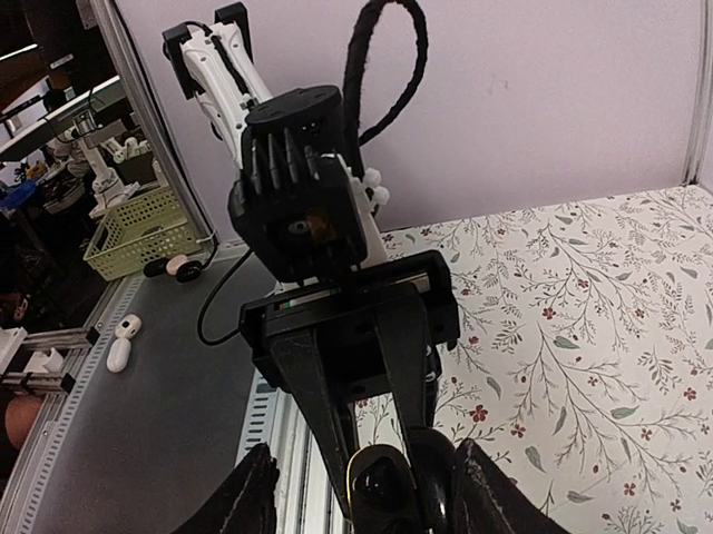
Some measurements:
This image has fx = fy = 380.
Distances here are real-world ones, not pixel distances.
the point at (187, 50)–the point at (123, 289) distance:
58.4 cm.
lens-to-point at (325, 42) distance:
50.1 cm.
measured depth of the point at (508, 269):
50.5 cm.
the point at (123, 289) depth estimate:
70.8 cm.
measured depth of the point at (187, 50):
30.9 cm.
